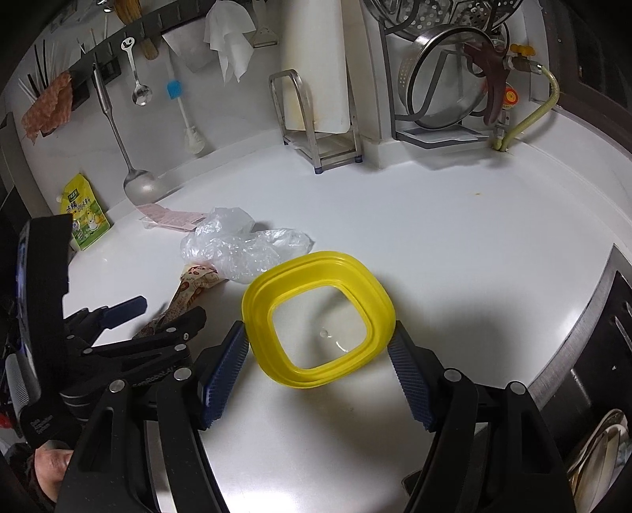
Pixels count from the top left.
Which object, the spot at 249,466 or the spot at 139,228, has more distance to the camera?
the spot at 139,228
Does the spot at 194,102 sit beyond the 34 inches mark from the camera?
no
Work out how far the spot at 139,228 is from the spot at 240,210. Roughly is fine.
about 12 inches
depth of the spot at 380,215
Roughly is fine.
about 10 inches
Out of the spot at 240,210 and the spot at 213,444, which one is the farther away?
the spot at 240,210
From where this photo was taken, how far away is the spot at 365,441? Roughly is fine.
about 5 inches
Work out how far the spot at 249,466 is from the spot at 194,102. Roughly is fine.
about 23 inches
